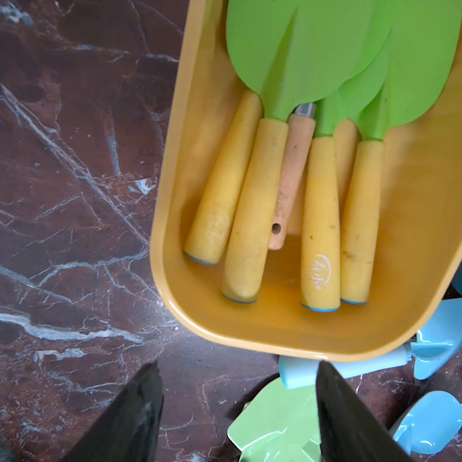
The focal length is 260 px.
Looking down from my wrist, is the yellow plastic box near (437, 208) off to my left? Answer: no
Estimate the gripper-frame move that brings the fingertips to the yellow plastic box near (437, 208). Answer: 123 mm to the right / 27 mm up / 85 mm forward
